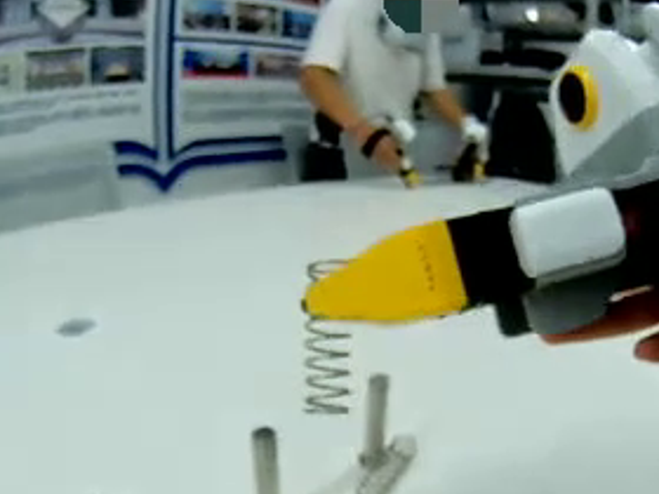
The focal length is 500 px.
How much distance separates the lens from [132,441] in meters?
0.285

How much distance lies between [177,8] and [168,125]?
1.906ft

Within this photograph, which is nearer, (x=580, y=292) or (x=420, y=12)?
(x=580, y=292)

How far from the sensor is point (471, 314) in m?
0.508

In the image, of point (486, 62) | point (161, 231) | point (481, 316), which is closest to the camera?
point (481, 316)

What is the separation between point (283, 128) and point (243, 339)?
2.395 metres

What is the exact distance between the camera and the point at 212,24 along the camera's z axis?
7.417 ft

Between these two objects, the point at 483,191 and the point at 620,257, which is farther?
the point at 483,191

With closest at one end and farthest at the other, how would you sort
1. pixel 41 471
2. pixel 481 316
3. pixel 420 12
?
pixel 41 471 → pixel 481 316 → pixel 420 12

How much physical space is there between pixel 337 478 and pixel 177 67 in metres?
2.293

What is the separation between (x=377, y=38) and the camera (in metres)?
1.460

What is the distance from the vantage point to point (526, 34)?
138.15 inches

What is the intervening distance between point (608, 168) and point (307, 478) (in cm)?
22.3

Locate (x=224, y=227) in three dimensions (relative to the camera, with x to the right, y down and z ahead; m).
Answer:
(-0.186, -0.038, 0.877)

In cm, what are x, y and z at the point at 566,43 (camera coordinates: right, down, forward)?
(180.1, -163.3, 334.4)

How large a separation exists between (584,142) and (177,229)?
2.504 ft

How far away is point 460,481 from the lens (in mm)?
258

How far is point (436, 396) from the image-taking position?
34.9cm

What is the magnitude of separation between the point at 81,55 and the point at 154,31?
14.40 inches

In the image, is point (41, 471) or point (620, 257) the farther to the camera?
point (41, 471)

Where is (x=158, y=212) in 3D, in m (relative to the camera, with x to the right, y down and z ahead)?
(-0.357, -0.077, 1.006)

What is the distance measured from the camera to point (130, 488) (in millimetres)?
242

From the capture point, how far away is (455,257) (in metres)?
0.142
